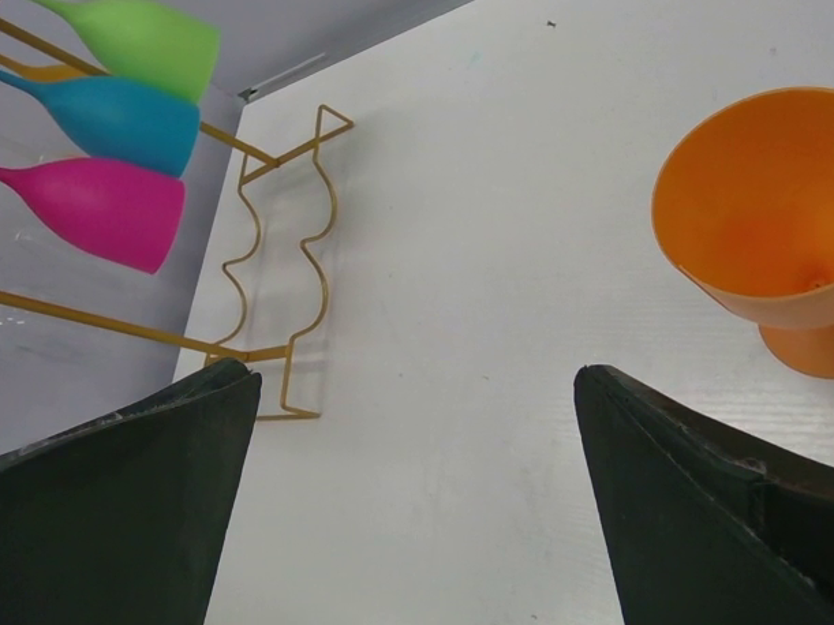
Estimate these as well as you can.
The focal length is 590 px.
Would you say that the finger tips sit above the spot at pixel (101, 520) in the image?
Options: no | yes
yes
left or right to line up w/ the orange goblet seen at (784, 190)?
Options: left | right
right
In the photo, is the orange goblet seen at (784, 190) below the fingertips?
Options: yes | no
no
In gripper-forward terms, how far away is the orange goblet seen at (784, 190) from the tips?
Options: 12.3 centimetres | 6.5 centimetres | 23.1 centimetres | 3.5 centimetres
12.3 centimetres
